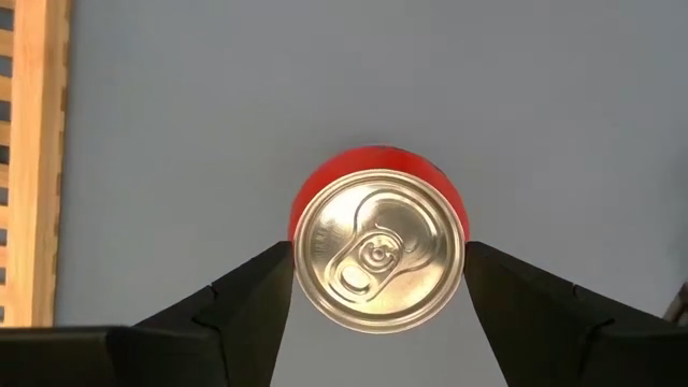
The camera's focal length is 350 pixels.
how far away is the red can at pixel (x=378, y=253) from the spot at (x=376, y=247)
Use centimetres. 0.2 centimetres.
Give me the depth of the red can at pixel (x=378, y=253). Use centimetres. 11.9 centimetres.
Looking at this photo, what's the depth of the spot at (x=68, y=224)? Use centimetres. 23.6 centimetres.
